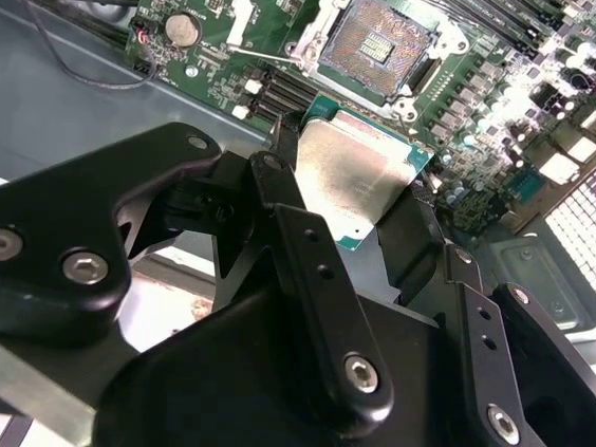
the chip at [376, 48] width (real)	5.8cm.
